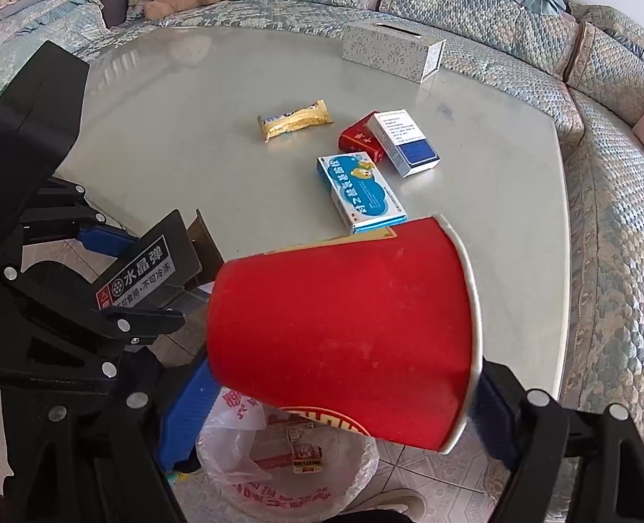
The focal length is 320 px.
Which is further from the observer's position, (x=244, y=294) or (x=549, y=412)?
(x=244, y=294)

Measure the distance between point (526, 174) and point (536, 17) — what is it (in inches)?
46.26

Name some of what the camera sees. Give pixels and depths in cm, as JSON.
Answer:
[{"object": "bag-lined bin", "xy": [287, 483], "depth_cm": 48.4}, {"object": "red paper cup", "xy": [344, 334], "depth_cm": 9.0}, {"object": "patterned tissue box", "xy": [393, 49], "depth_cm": 50.9}]

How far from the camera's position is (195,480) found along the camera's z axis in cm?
53.4

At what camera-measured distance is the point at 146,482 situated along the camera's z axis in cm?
4.6

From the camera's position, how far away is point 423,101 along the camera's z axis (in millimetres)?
491

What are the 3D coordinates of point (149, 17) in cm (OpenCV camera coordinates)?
(-97.8, -132.1, 114.4)

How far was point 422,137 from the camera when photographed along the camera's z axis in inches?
14.50

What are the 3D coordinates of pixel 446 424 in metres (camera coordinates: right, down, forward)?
(0.038, 0.051, 0.083)

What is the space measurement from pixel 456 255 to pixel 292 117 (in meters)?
0.363

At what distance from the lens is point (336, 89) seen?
49.8 cm

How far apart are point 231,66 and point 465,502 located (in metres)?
1.092

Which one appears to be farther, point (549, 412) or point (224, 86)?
point (224, 86)

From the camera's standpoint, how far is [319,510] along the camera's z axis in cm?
34.3

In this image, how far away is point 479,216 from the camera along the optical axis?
13.46 inches

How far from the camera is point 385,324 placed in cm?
9.0

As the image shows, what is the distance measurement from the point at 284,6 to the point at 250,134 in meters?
1.294

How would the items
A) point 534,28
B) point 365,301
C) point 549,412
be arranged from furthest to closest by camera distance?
point 534,28 > point 365,301 > point 549,412
